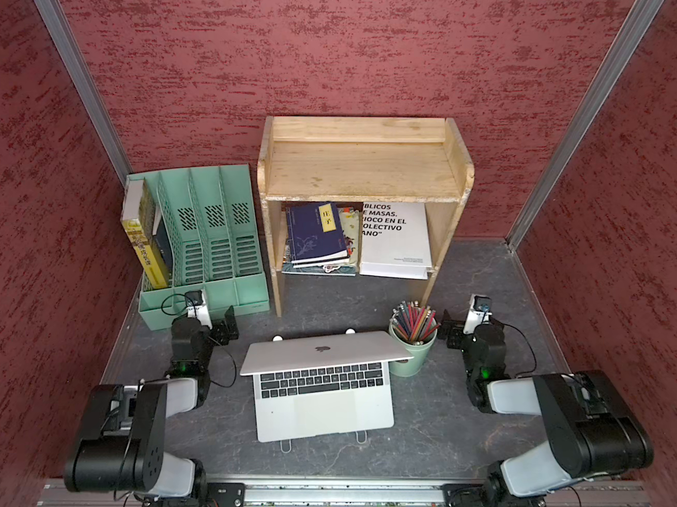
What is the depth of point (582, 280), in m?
0.948
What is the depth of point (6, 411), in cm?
67.3
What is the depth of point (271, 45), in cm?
81.4
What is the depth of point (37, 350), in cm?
74.6
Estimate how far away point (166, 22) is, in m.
0.780
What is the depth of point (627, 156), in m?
0.814
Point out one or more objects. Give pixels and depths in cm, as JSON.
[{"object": "green pencil cup", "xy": [402, 368], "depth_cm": 91.6}, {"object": "green file organizer", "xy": [210, 217], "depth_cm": 117.3}, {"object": "yellow book", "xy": [138, 215], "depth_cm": 91.0}, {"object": "coloured pencils bunch", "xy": [417, 323], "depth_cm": 87.8}, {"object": "silver folding laptop stand", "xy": [286, 446], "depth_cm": 81.5}, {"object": "wooden shelf", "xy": [301, 159], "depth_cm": 79.0}]
